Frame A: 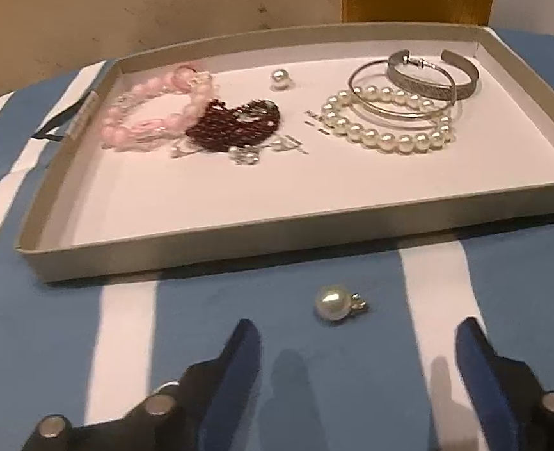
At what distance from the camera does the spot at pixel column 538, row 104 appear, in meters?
0.207
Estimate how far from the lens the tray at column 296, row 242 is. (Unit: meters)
0.156
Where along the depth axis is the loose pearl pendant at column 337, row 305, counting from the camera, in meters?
0.140
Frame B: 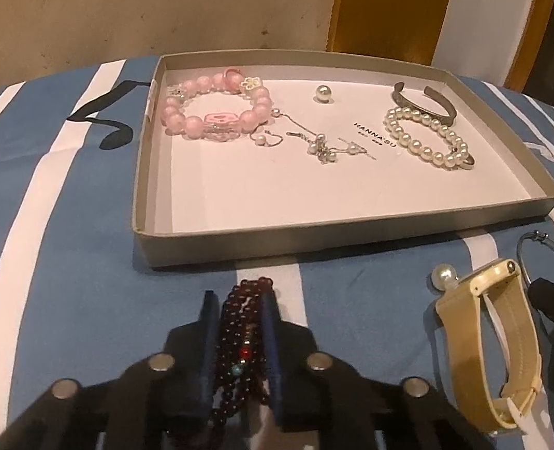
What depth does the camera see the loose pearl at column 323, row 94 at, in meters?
0.240
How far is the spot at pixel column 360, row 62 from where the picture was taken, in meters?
0.269
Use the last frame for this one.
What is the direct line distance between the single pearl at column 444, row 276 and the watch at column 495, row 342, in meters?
0.050
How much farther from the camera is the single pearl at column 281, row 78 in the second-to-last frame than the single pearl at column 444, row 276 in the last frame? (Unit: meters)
0.114
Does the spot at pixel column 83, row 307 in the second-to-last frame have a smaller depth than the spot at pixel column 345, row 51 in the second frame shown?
yes
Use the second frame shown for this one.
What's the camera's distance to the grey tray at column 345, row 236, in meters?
0.141
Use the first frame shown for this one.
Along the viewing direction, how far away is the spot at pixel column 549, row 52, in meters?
0.291
